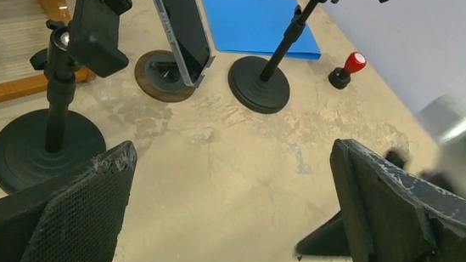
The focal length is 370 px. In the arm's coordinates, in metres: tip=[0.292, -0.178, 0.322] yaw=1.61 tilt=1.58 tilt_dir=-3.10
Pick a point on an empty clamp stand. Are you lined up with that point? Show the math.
Empty clamp stand: pixel (56, 108)
Going straight down, the gripper lands: below the picture
Gap right in the picture ≈ -0.103 m
Gap up in the picture ≈ 0.127 m
Picture right, in the arm's axes = (cos(yaw), sin(yaw)) = (cos(1.61), sin(1.61)) = (-0.039, 0.999)
Picture up, in the arm's axes = (-sin(yaw), cos(yaw)) = (-0.999, -0.039)
Move = gap right × picture right + gap up × picture up = -0.103 × (-0.039, 0.999) + 0.127 × (-0.999, -0.039) = (-0.123, -0.108) m
Goal = tip + move = (0.292, -0.178) + (-0.123, -0.108) = (0.169, -0.286) m
Distance to move = √((-0.123)² + (-0.108)²) = 0.164 m
Lined up (within 0.02 m)? 0.164 ≥ 0.02, so no
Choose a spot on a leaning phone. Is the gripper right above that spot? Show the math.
Leaning phone: pixel (182, 22)
Going straight down, the gripper lands: below the picture
Gap right in the picture ≈ -0.013 m
Gap up in the picture ≈ 0.278 m
Picture right, in the arm's axes = (cos(yaw), sin(yaw)) = (cos(1.61), sin(1.61)) = (-0.039, 0.999)
Picture up, in the arm's axes = (-sin(yaw), cos(yaw)) = (-0.999, -0.039)
Move = gap right × picture right + gap up × picture up = -0.013 × (-0.039, 0.999) + 0.278 × (-0.999, -0.039) = (-0.277, -0.024) m
Goal = tip + move = (0.292, -0.178) + (-0.277, -0.024) = (0.015, -0.202) m
Distance to move = √((-0.277)² + (-0.024)²) = 0.278 m
Lined up (within 0.02 m)? 0.278 ≥ 0.02, so no
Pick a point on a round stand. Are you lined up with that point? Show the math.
Round stand: pixel (158, 78)
Going straight down, the gripper lands: below the picture
Gap right in the picture ≈ -0.015 m
Gap up in the picture ≈ 0.282 m
Picture right, in the arm's axes = (cos(yaw), sin(yaw)) = (cos(1.61), sin(1.61)) = (-0.039, 0.999)
Picture up, in the arm's axes = (-sin(yaw), cos(yaw)) = (-0.999, -0.039)
Move = gap right × picture right + gap up × picture up = -0.015 × (-0.039, 0.999) + 0.282 × (-0.999, -0.039) = (-0.281, -0.026) m
Goal = tip + move = (0.292, -0.178) + (-0.281, -0.026) = (0.011, -0.204) m
Distance to move = √((-0.281)² + (-0.026)²) = 0.282 m
Lined up (within 0.02 m)? 0.282 ≥ 0.02, so no
